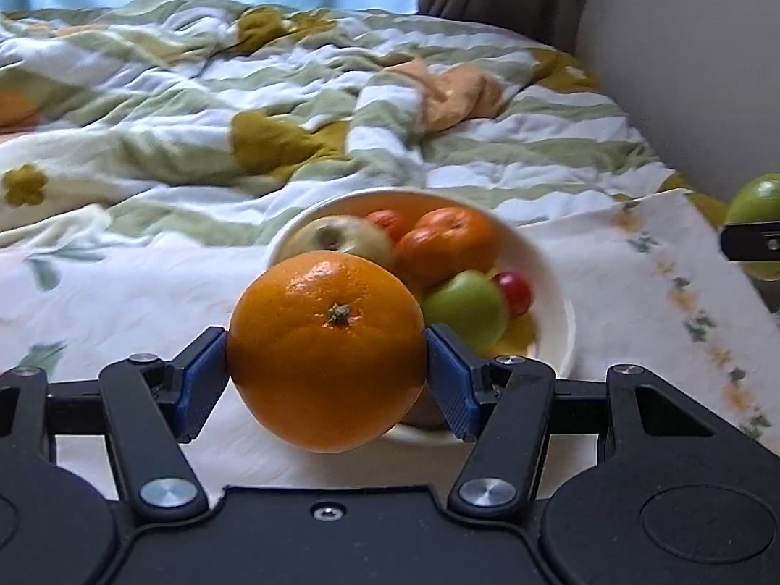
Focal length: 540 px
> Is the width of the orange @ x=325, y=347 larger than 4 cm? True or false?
True
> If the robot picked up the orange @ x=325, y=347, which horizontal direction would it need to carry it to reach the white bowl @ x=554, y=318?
right
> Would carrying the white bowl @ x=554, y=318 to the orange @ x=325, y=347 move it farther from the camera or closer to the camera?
closer
